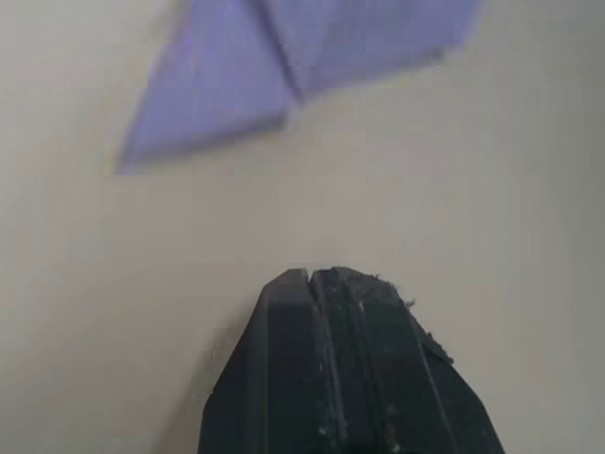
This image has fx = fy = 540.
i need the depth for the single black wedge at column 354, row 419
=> Around 6 cm.
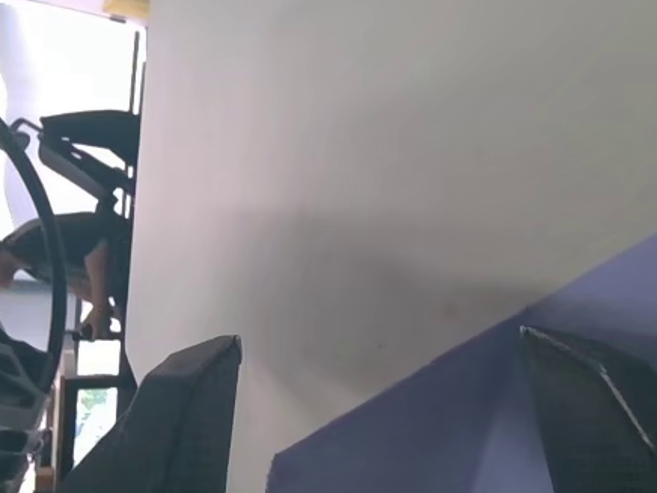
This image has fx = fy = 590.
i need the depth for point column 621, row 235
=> Around 9 cm.
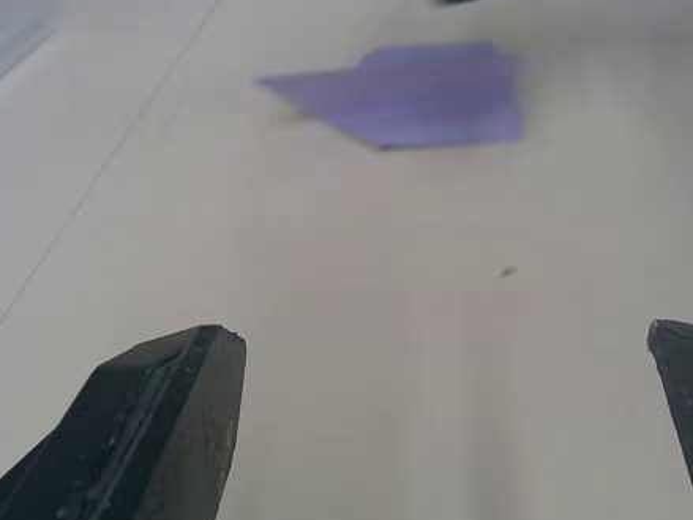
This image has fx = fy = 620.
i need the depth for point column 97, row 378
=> Around 7 cm.
